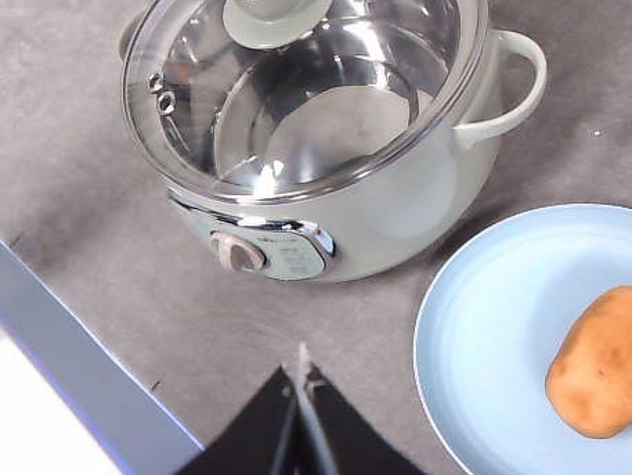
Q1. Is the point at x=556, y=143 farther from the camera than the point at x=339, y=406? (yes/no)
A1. yes

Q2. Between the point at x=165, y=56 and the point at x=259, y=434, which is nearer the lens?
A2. the point at x=259, y=434

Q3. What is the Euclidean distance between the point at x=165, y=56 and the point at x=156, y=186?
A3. approximately 5.6 inches

